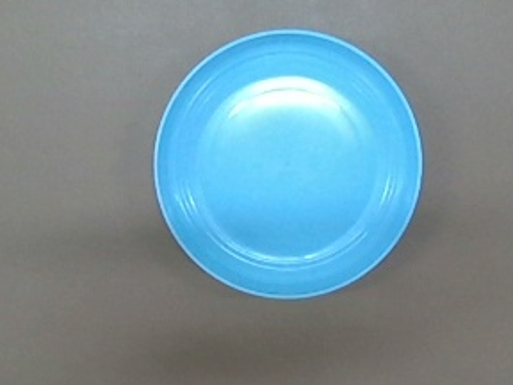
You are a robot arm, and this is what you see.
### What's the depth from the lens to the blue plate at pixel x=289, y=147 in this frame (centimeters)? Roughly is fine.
52 cm

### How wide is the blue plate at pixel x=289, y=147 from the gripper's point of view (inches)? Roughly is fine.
8 in

